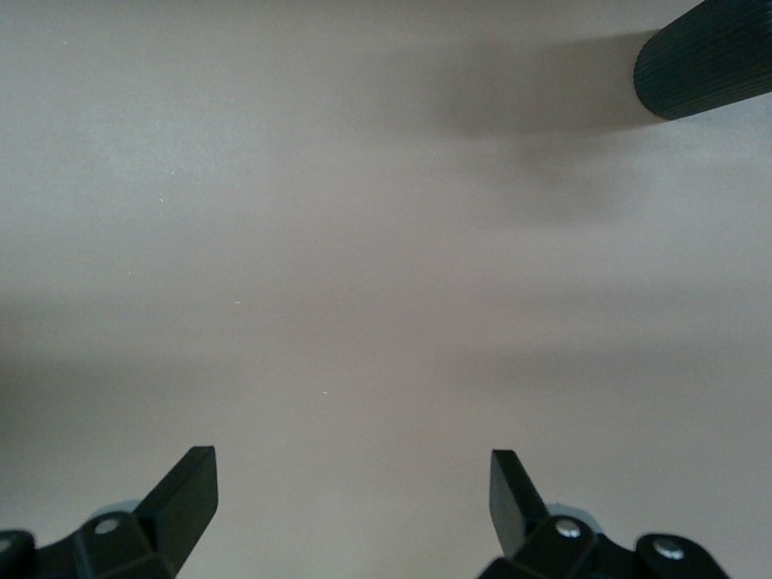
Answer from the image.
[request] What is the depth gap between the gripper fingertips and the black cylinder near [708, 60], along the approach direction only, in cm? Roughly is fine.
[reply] About 24 cm.
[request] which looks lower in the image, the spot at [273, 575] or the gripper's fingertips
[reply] The spot at [273, 575].
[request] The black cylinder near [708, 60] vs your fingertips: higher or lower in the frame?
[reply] Higher.
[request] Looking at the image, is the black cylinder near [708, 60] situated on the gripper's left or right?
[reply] Right.
